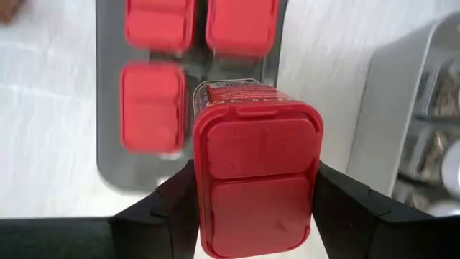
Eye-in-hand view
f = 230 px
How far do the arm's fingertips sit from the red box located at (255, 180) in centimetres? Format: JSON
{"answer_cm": 1.9}
